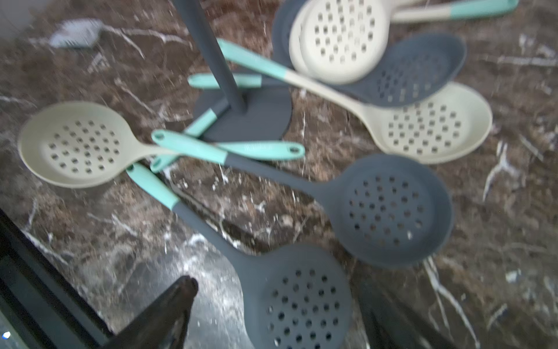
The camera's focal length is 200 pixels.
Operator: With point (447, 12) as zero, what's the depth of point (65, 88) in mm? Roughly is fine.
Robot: approx. 74mm
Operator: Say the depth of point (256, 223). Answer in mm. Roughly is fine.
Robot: approx. 225mm
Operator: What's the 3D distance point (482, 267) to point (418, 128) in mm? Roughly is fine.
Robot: approx. 140mm
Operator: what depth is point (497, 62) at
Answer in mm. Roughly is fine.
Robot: approx. 250mm
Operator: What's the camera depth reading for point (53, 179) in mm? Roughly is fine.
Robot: approx. 221mm
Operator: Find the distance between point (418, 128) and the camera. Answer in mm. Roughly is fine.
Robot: approx. 216mm
